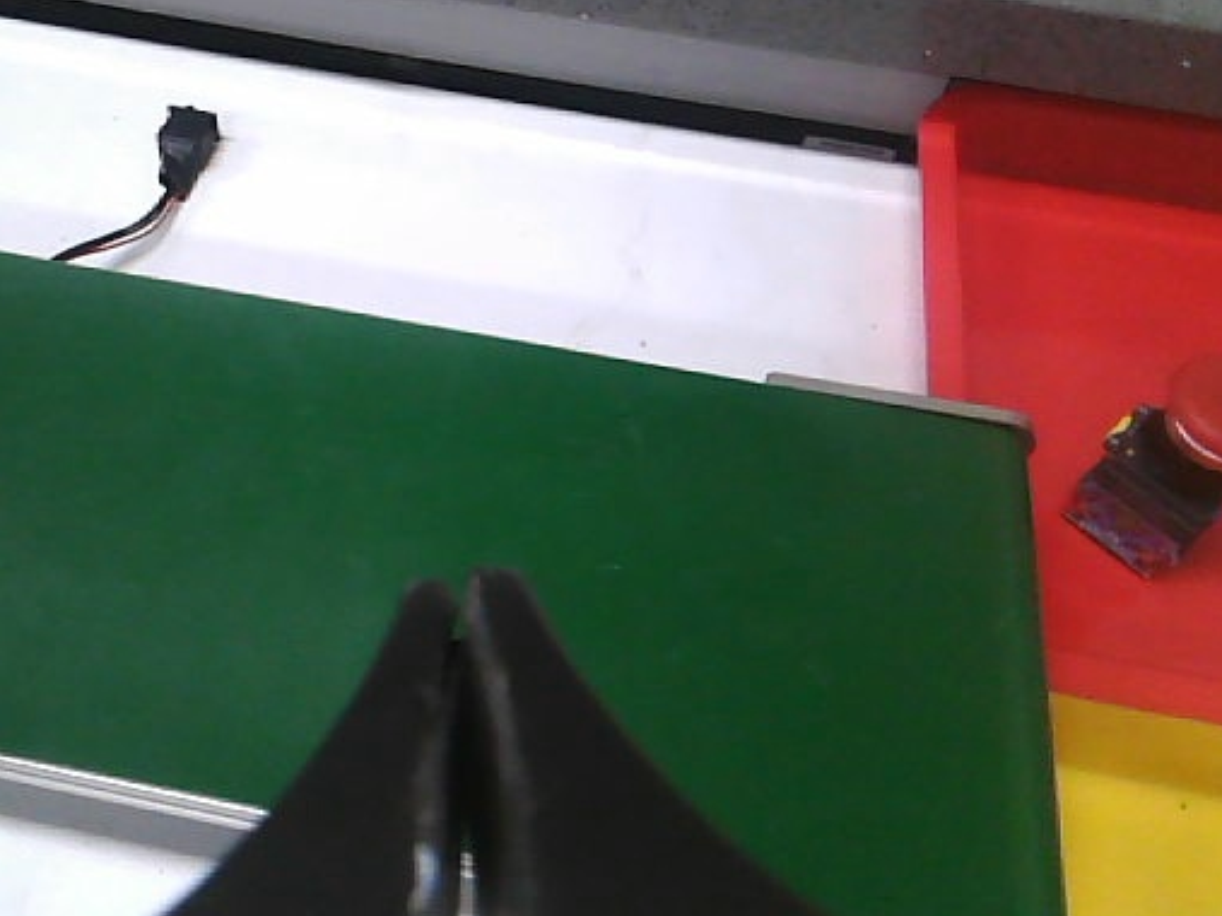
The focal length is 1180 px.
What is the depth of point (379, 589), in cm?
31.6
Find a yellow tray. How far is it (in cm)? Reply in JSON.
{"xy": [1143, 774], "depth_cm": 35.8}
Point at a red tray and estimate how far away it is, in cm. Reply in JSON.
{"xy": [1078, 218], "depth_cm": 49.0}
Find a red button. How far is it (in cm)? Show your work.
Pixel: (1201, 386)
Edge pixels: (1199, 357), (1199, 461)
Apparent span = 461 - 357 = 104 px
Physical span ≈ 3.1 cm
Depth = focal length × physical span / apparent span = 1180 × 3.1 / 104 = 35.2 cm
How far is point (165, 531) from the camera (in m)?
0.324
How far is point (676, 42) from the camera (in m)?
0.483
